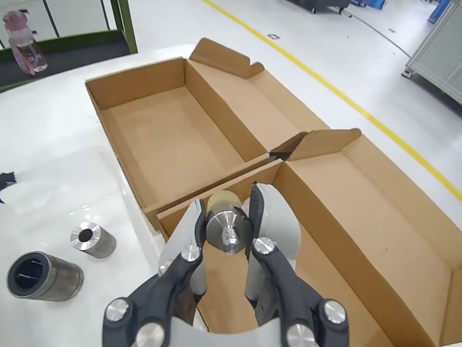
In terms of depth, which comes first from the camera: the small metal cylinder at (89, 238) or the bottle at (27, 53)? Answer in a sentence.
Of the small metal cylinder at (89, 238) and the bottle at (27, 53), the camera is closer to the small metal cylinder.

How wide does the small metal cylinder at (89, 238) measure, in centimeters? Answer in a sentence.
For the small metal cylinder at (89, 238), the width is 3.8 centimeters.

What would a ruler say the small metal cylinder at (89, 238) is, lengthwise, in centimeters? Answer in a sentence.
The longest measurement of the small metal cylinder at (89, 238) is around 5.7 centimeters.

